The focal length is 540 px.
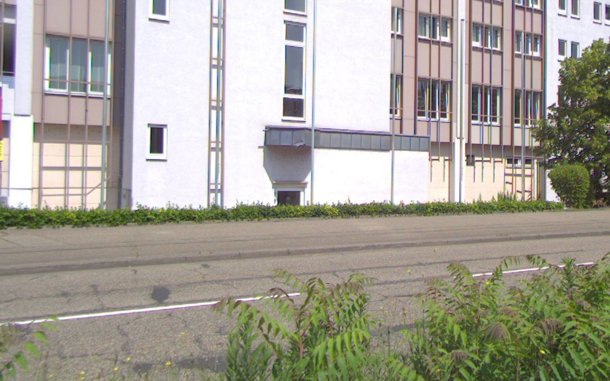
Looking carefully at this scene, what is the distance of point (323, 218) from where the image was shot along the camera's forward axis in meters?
15.8

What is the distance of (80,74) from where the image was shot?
2324 centimetres

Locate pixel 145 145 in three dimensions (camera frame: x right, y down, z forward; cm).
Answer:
(-583, -163, 2080)

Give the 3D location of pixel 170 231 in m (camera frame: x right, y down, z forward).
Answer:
(-2.97, 0.88, 12.60)

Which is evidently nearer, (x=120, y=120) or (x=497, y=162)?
(x=120, y=120)

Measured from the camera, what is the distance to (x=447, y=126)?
99.6 feet

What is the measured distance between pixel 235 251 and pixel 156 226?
3.61m

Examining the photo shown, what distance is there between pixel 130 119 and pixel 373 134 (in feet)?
33.7

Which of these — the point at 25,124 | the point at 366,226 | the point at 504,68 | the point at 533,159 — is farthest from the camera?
the point at 504,68

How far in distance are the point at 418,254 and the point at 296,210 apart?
21.1 ft

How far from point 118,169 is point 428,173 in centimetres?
1639

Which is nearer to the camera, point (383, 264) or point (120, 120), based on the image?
point (383, 264)

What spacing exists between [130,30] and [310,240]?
1301cm

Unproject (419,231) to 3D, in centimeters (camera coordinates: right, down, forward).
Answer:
(291, 99, 1361)

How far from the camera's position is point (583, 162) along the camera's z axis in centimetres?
2383

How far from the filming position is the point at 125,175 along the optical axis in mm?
21398

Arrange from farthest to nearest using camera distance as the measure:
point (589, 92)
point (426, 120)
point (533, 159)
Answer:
1. point (426, 120)
2. point (533, 159)
3. point (589, 92)

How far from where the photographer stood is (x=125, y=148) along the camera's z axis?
2140 centimetres

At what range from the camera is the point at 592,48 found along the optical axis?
2481 cm

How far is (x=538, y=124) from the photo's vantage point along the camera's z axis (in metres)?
26.7

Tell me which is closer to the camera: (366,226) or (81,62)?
(366,226)

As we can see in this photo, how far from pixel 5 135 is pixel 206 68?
8.10 meters

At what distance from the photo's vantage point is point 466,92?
1211 inches
